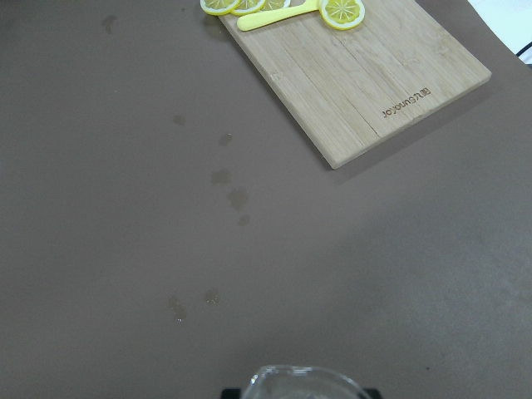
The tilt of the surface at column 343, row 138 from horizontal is 0°.
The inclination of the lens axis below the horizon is 68°.
